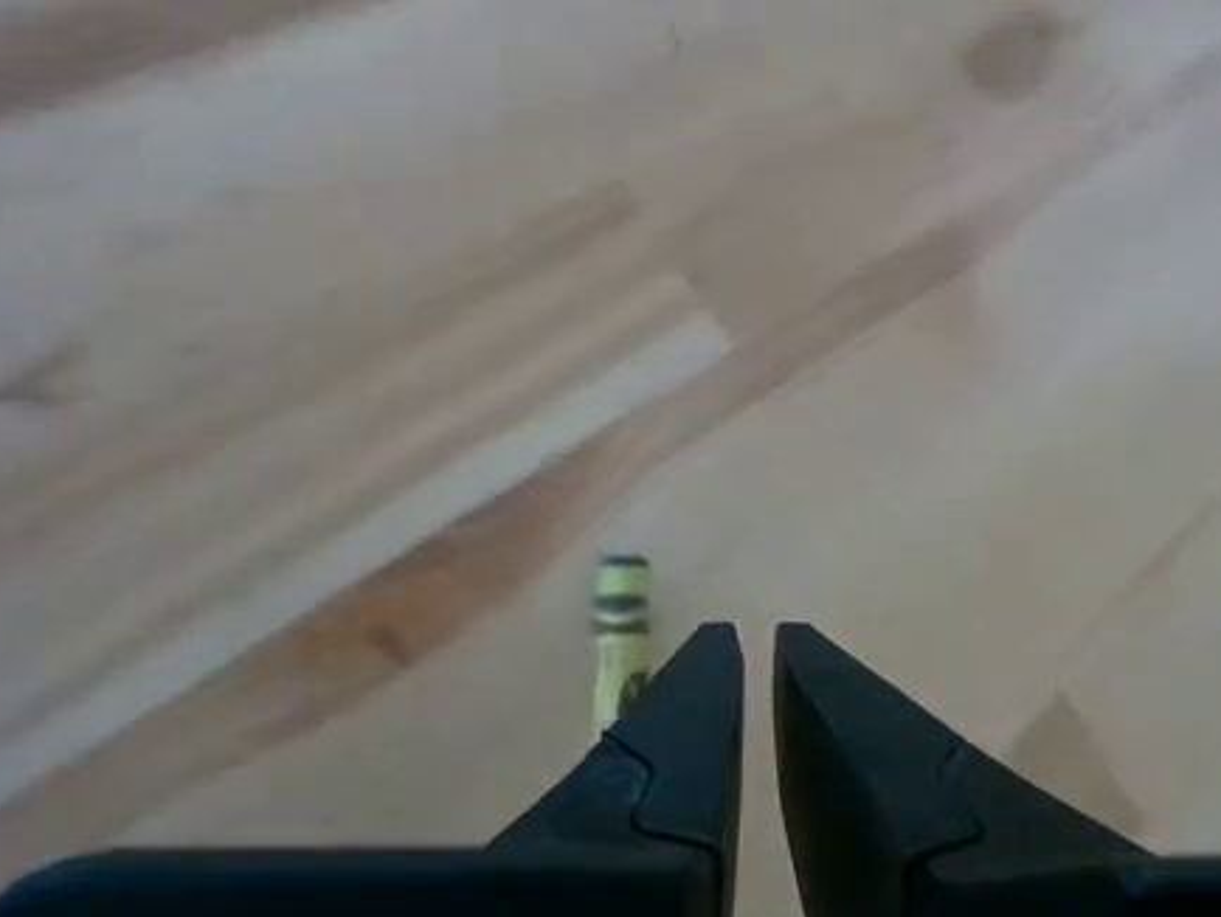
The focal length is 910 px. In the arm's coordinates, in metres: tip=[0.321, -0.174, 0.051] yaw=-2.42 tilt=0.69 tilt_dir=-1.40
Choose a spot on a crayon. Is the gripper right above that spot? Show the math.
Crayon: pixel (614, 625)
Going straight down, the gripper lands at: (620, 690)
Offset right in the image: about -0.001 m
Offset up in the image: about 0.011 m
Image right, in the arm's axes = (cos(yaw), sin(yaw)) = (cos(-2.42), sin(-2.42)) = (-0.751, -0.661)
Image up, in the arm's axes = (-sin(yaw), cos(yaw)) = (0.661, -0.751)
Move = offset right * image right + offset up * image up = -0.001 * (-0.751, -0.661) + 0.011 * (0.661, -0.751) = (0.008, -0.008) m
New position = tip + move = (0.321, -0.174) + (0.008, -0.008) = (0.329, -0.182) m
Length of the move = sqrt(0.008^2 + (-0.008)^2) = 0.011 m
Lined up (within 0.02 m)? 0.011 < 0.02, so yes
